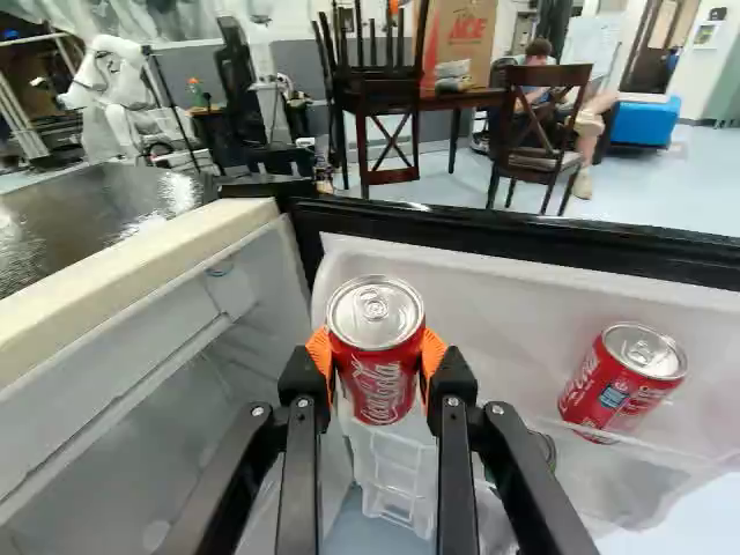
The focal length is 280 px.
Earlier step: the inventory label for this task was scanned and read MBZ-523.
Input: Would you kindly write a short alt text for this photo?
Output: A robotic gripper holds a red Coca-Cola can above an open refrigerator door in a workshop-like room.
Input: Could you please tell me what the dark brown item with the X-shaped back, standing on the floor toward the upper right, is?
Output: A wooden chair
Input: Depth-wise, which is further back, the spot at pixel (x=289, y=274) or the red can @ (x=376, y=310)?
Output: spot at pixel (x=289, y=274)
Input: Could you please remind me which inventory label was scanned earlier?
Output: MBZ-523
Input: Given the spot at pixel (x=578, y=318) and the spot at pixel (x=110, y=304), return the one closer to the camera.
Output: spot at pixel (x=110, y=304)
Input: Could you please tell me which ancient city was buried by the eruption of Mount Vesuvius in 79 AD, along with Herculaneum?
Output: The ancient Roman city of Pompeii was buried by that eruption.
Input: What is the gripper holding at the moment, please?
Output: A red Coca-Cola can
